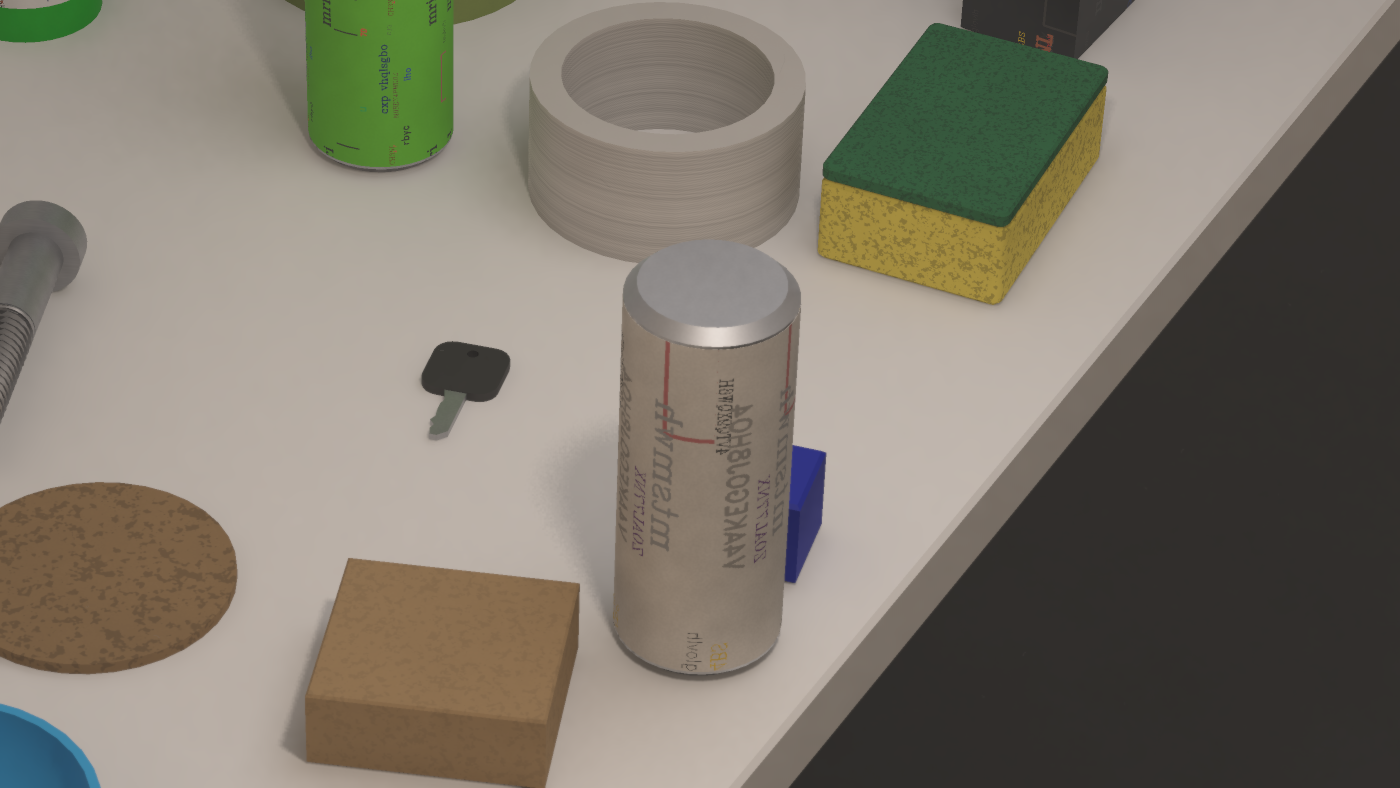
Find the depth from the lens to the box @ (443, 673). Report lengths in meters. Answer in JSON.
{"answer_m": 1.26}
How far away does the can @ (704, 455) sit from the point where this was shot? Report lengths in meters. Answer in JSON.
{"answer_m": 1.25}
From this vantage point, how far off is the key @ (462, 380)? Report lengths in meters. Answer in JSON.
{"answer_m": 1.42}
